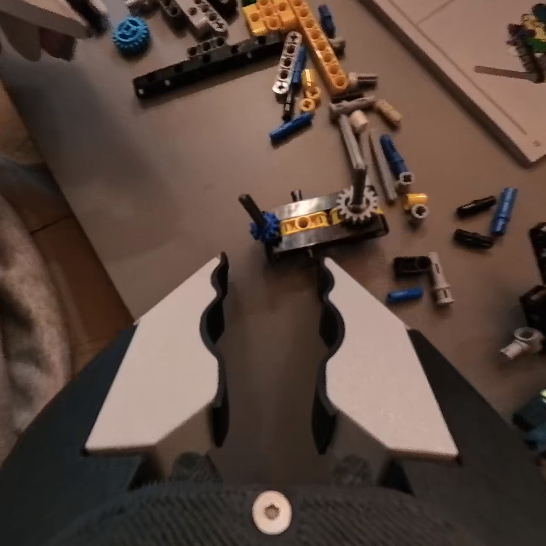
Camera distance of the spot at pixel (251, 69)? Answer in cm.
19.0
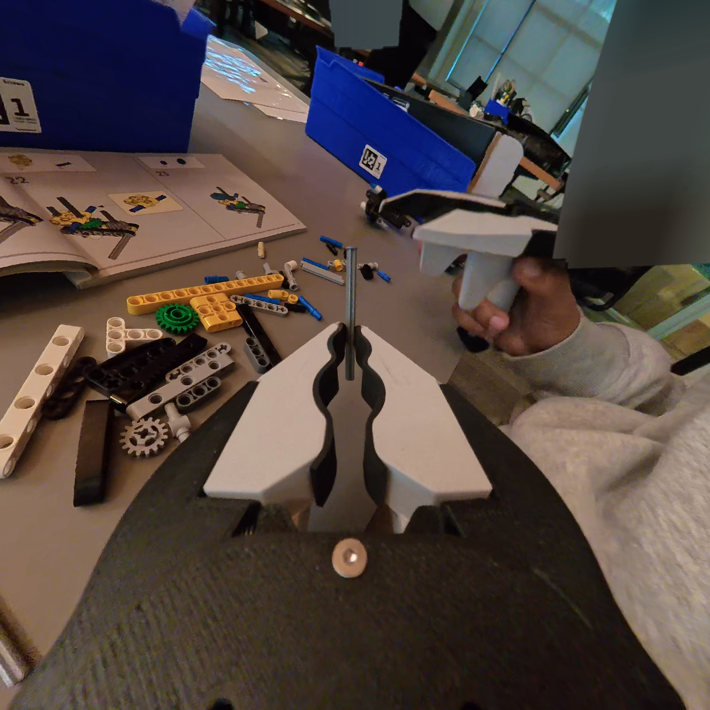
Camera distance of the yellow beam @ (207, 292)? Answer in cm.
19.7
